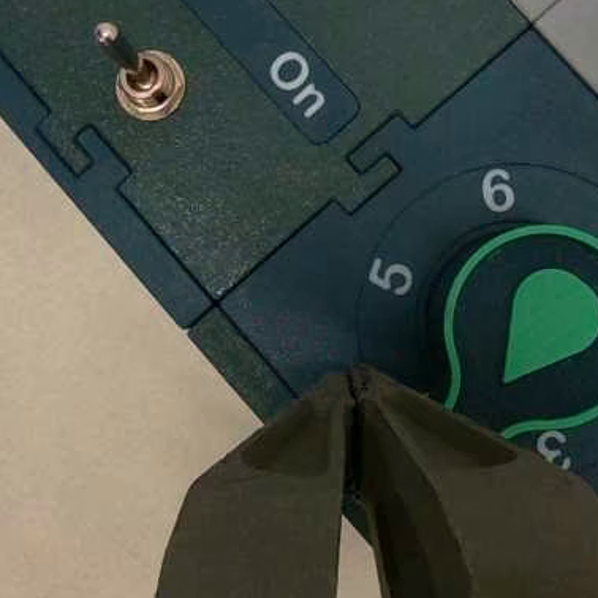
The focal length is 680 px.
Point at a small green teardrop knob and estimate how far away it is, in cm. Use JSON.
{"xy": [549, 326], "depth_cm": 13.4}
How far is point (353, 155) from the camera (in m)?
0.16
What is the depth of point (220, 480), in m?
0.08
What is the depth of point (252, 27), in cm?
16.1
